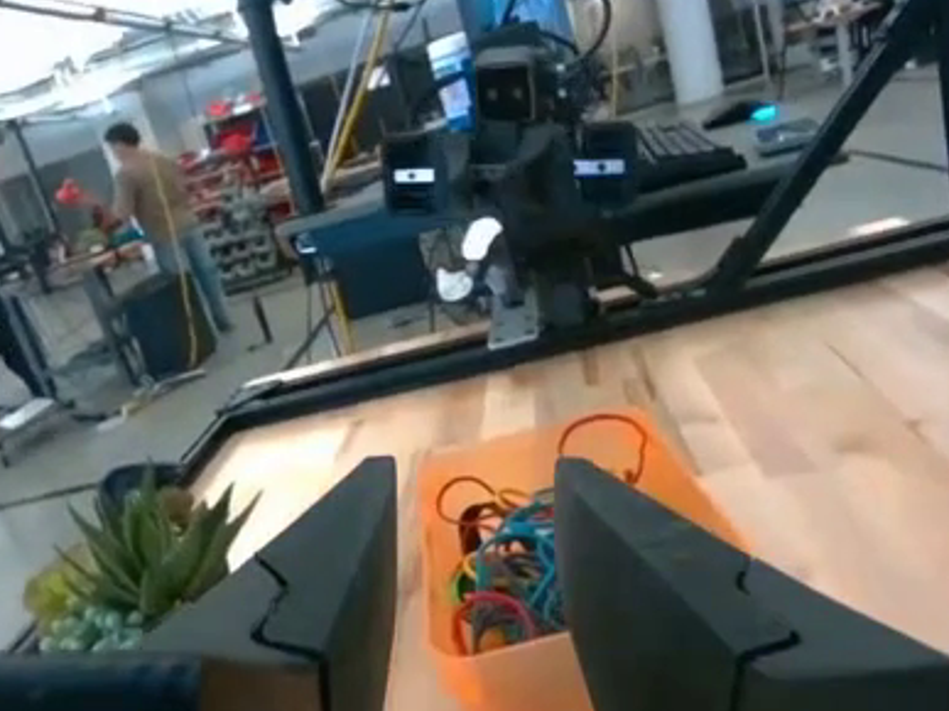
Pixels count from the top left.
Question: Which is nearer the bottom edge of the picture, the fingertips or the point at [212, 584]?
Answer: The point at [212, 584] is nearer the bottom of the picture than the fingertips.

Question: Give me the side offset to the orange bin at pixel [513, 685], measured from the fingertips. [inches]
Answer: For the orange bin at pixel [513, 685]: 0.9 inches to the right.

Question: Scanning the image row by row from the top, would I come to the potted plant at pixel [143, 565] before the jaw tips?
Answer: No.

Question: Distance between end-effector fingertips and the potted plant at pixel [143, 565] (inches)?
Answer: 11.9 inches away.

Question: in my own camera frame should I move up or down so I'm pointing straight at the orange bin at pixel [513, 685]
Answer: I'd say down.

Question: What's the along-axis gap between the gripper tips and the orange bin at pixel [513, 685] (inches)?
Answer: I'd say 3.9 inches.

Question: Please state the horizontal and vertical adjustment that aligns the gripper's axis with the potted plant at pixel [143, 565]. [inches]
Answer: The sideways and vertical offset from the gripper's axis to the potted plant at pixel [143, 565] is 5.2 inches to the left and 6.4 inches down.

